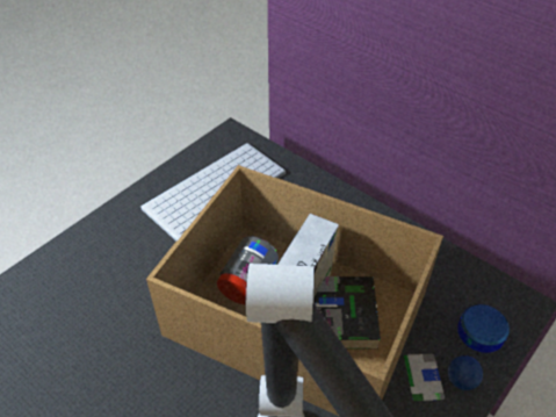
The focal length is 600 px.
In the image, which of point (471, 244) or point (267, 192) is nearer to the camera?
point (267, 192)

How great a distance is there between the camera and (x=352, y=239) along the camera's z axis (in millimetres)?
1117

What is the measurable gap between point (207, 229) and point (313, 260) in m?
0.213

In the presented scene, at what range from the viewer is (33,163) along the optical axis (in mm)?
2518

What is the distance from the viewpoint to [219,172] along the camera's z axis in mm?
1343

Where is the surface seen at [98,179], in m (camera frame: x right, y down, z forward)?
(-0.732, -0.117, 2.452)

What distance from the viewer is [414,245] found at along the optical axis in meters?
1.049

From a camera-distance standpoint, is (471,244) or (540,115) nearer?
(540,115)

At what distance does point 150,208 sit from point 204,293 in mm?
249

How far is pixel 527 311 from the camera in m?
1.107

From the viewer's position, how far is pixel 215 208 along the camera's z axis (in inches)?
42.79

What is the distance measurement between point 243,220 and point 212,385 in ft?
1.177

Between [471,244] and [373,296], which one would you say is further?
[471,244]

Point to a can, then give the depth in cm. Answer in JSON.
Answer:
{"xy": [483, 328], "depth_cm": 104.3}

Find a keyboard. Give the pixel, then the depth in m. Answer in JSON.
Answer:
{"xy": [202, 187], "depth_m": 1.310}

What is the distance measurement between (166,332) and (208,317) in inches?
5.93

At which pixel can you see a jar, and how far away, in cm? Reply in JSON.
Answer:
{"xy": [239, 265], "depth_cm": 105.9}

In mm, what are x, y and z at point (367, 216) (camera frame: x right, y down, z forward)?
(159, 15, 1056)

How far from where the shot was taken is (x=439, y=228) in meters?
1.458

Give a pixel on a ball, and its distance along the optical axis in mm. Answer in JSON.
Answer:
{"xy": [464, 373], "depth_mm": 964}

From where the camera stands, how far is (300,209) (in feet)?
3.700
